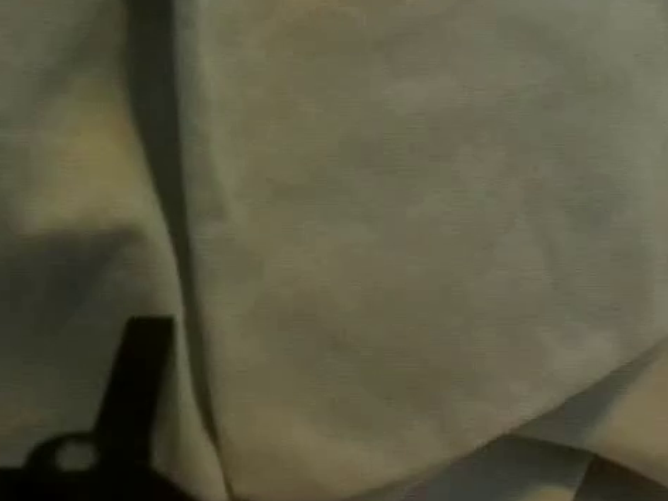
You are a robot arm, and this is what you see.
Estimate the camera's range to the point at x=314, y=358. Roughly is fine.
20 cm.
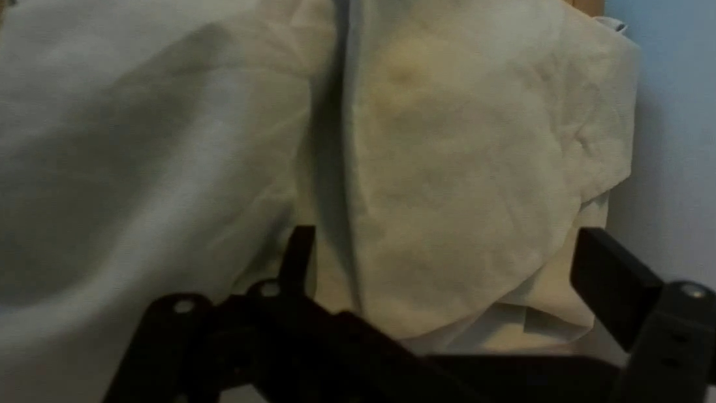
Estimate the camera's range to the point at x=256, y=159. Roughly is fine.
13 cm.
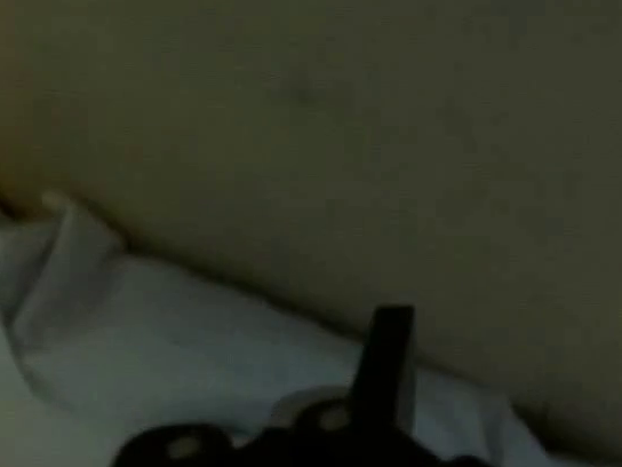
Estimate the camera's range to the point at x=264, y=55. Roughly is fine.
19 cm.
